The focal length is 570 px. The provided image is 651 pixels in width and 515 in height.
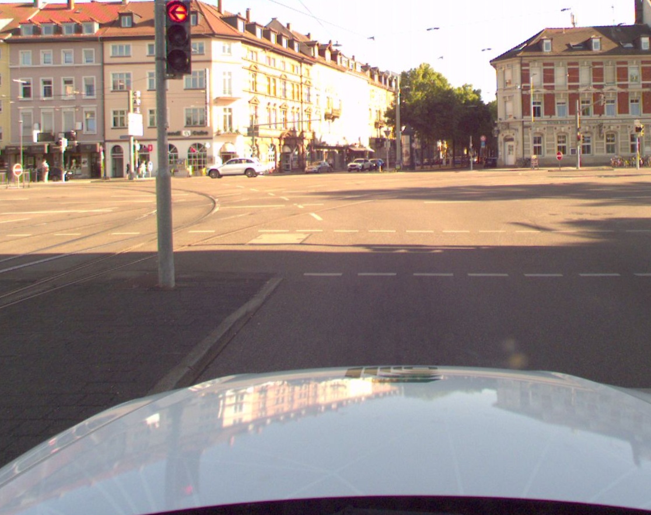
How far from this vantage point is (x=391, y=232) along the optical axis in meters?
10.4

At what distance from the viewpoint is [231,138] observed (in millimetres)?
58962

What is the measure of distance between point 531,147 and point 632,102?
1118cm

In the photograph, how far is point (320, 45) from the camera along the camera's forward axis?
75.5 metres

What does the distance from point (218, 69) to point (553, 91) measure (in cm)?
3429

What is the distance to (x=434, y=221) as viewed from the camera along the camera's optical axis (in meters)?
12.2

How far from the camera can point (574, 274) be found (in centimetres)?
689

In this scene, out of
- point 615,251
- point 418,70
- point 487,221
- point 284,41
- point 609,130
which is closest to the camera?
point 615,251

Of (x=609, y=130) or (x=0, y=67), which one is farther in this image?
(x=0, y=67)

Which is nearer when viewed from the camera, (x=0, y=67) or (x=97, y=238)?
(x=97, y=238)

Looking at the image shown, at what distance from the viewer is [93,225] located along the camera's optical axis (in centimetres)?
1333

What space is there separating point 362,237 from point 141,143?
5417cm

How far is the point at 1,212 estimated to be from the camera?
17.3m

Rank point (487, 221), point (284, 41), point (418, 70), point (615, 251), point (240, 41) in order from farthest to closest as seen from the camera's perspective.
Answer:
1. point (284, 41)
2. point (418, 70)
3. point (240, 41)
4. point (487, 221)
5. point (615, 251)

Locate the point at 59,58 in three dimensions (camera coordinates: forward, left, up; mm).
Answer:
(58792, 27187, 20288)

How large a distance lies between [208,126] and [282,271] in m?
53.6

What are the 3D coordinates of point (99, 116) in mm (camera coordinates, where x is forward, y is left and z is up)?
(59423, 22980, 14495)

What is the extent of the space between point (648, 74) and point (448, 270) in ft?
187

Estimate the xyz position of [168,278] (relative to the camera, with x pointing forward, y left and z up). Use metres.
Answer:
(6.69, 1.70, -0.19)

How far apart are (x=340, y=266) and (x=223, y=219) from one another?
626 cm

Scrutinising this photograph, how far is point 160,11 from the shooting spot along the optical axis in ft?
20.3

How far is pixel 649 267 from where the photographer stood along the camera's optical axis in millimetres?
7147

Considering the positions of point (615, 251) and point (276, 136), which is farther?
point (276, 136)
